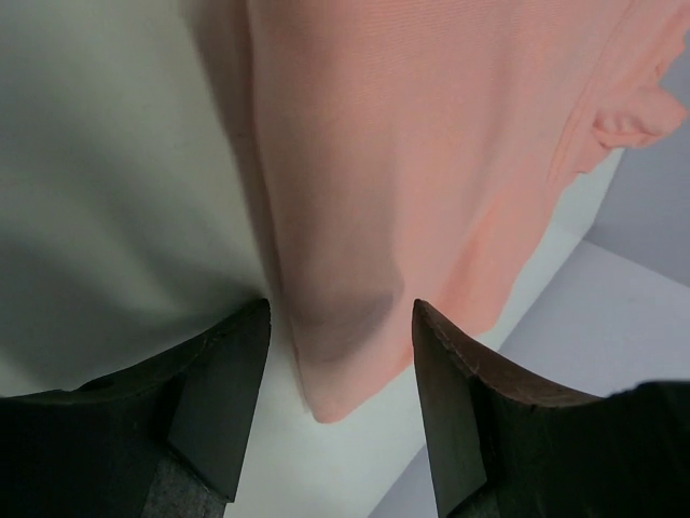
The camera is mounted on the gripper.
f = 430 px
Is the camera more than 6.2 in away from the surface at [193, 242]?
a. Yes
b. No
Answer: b
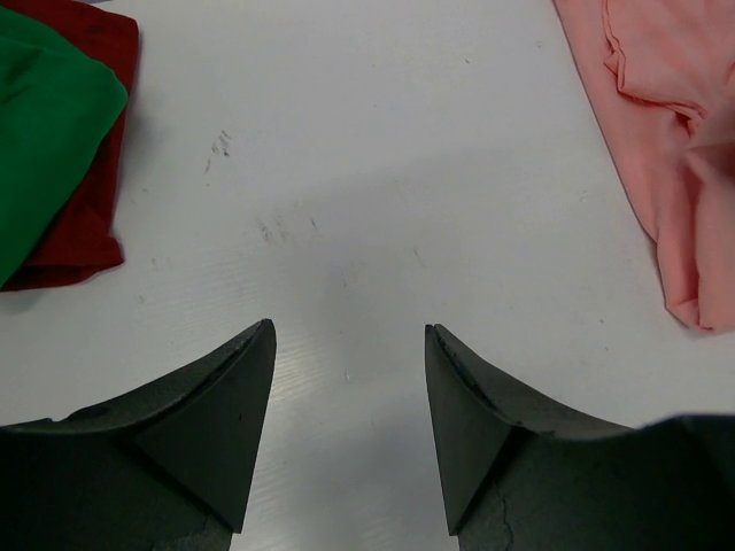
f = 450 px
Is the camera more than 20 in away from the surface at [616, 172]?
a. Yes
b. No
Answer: b
